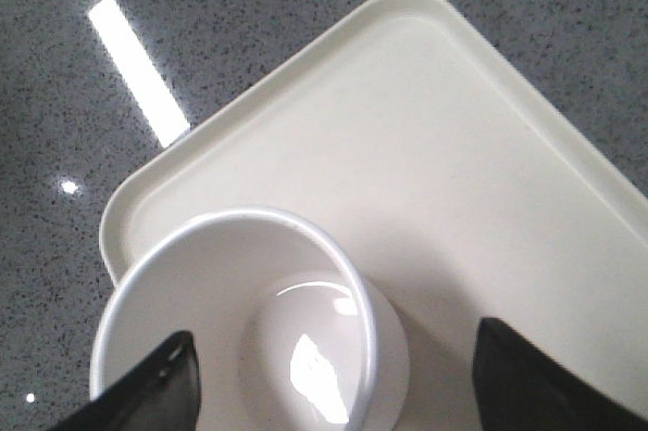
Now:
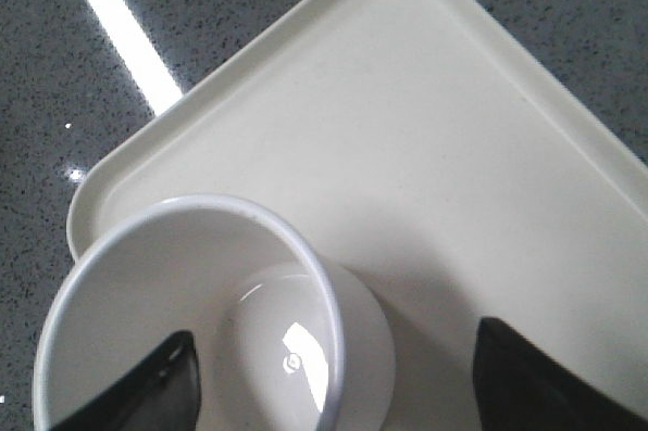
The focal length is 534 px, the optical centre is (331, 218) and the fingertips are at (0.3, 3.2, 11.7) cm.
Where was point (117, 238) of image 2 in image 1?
[168, 246]
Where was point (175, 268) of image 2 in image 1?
[212, 274]
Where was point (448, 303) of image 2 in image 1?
[457, 310]
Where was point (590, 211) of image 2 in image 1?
[587, 228]
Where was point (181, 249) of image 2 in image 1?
[219, 256]
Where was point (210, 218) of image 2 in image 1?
[251, 228]
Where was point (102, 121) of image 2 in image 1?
[132, 137]
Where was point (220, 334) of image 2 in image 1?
[244, 336]
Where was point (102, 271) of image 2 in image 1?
[151, 275]
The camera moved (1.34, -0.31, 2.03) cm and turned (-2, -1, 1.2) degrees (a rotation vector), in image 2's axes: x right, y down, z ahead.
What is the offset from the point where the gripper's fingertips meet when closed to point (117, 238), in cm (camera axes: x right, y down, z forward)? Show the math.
Match in image 1: (168, 246)
Lens distortion: small
Without the rotation = (168, 246) rotated by (2, 1, -1.2) degrees = (179, 231)
Parallax in x = 179 − 117 = 62 px
Pixels from centre = 179 − 331 = -152 px
Depth = (focal length × move right − pixels from centre × move ahead) ÷ parallax = (534 × 1.34 − (-152) × 2.03) ÷ 62 = (715.56 − (-308.56)) ÷ 62 = 1024.12 ÷ 62 = 16.5 cm
Right of the camera = (x − centre x) × depth ÷ focal length = (117 − 331) × 16.5 ÷ 534 = -6.6 cm
Down from the camera = (y − centre y) × depth ÷ focal length = (238 − 218) × 16.5 ÷ 534 = 0.6 cm
From the fingertips = (right, down, depth) − fingertips = (-6.6, 0.6, 16.5) − (0.3, 3.2, 11.7) = (-6.9, -2.6, 4.8) cm
Would closing now pinch that exact spot? no
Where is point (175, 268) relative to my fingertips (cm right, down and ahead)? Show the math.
Match in image 1: (212, 274)
Lens distortion: small
Without the rotation = (212, 274) rotated by (2, 1, -1.2) degrees = (223, 257)
Parallax in x = 223 − 175 = 48 px
Pixels from centre = 223 − 331 = -108 px
Depth = (focal length × move right − pixels from centre × move ahead) ÷ parallax = (534 × 1.34 − (-108) × 2.03) ÷ 48 = (715.56 − (-219.24)) ÷ 48 = 934.8 ÷ 48 = 19.5 cm
Right of the camera = (x − centre x) × depth ÷ focal length = (175 − 331) × 19.5 ÷ 534 = -5.7 cm
Down from the camera = (y − centre y) × depth ÷ focal length = (268 − 218) × 19.5 ÷ 534 = 1.8 cm
From the fingertips = (right, down, depth) − fingertips = (-5.7, 1.8, 19.5) − (0.3, 3.2, 11.7) = (-6.0, -1.4, 7.8) cm
Would closing now pinch that exact spot? no
